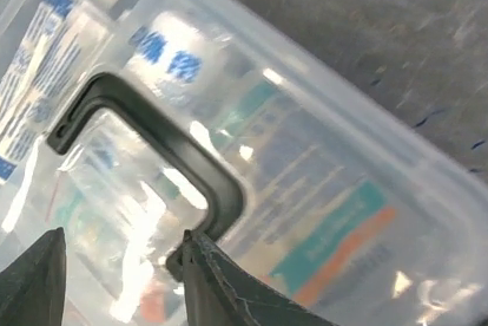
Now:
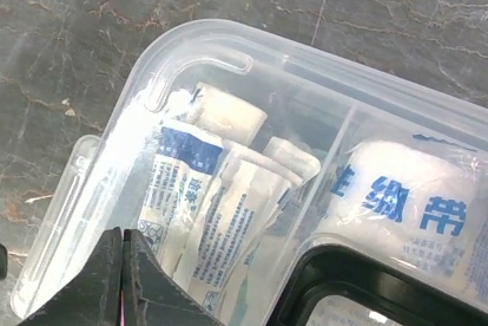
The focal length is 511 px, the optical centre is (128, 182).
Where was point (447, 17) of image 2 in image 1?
out of view
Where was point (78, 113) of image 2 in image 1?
hidden
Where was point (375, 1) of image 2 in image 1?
out of view
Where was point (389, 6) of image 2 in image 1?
out of view
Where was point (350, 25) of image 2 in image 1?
out of view
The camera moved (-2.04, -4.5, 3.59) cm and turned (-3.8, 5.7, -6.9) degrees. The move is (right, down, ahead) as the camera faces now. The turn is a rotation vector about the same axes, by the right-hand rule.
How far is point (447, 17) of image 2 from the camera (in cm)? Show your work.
Match in image 1: out of view, so can't triangulate
Depth by eye ≈ 24.3 cm
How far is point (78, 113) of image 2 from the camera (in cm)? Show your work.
Match in image 1: hidden, so can't triangulate
Depth by eye ≈ 30.9 cm
